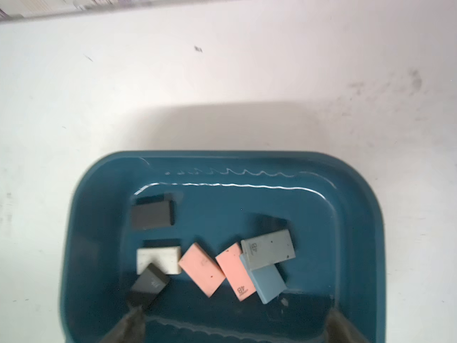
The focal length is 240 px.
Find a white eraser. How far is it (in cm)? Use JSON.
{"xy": [165, 256], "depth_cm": 23.9}
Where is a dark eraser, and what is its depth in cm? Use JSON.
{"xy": [150, 216], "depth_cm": 24.7}
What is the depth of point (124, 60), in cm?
29.1
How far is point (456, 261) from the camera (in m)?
0.20
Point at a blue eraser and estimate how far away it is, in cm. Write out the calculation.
Location: (266, 278)
Edges: (251, 280), (276, 267)
Span in pixels = √((276 - 251)² + (280 - 267)²) = 28 px
True span ≈ 2.5 cm
Depth = focal length × true span / span in pixels = 240 × 2.5 / 28 = 21.4 cm
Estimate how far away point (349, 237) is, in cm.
20.0
